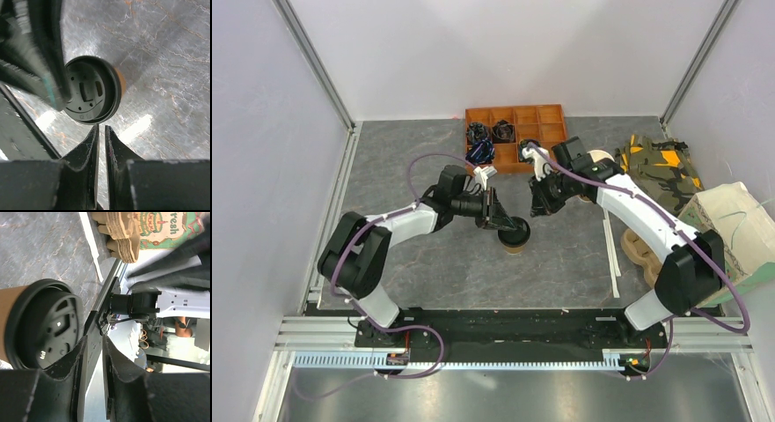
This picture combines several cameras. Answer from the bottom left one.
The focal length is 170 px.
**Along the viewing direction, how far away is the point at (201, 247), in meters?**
0.121

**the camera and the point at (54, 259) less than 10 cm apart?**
No

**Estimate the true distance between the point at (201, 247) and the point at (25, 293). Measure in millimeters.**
128

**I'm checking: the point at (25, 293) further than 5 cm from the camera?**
Yes

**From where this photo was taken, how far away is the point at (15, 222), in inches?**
8.3

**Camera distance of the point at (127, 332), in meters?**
0.794

